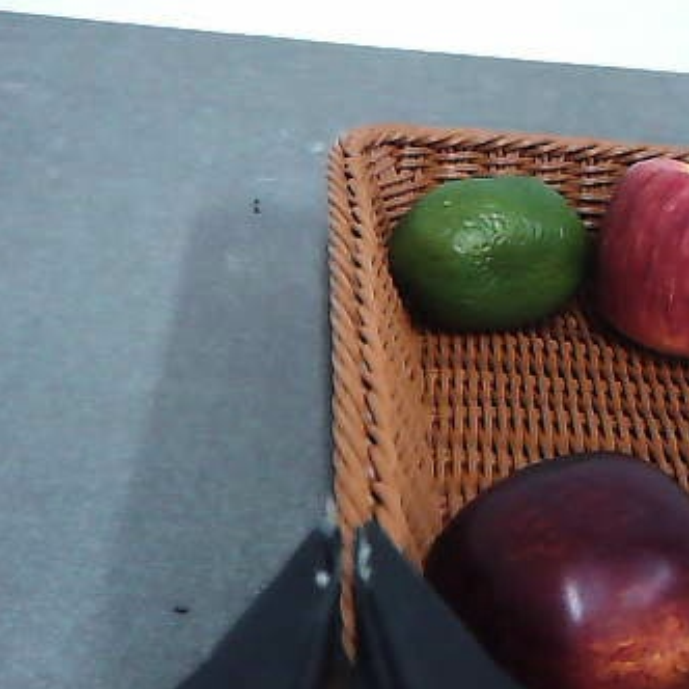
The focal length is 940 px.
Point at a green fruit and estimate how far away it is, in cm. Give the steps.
Position in the image: (486, 256)
Opposite edges: (487, 177), (487, 328)
Size in pixels = 328 - 177 = 151 px
Real size ≈ 5.7 cm
Depth = focal length × real size / size in pixels = 940 × 5.7 / 151 = 35.5 cm
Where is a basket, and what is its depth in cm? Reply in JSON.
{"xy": [441, 411], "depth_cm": 32.5}
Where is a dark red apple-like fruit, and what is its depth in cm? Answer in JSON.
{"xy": [584, 567], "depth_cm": 19.4}
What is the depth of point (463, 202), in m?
0.343
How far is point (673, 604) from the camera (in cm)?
19.3
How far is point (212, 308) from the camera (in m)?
0.385
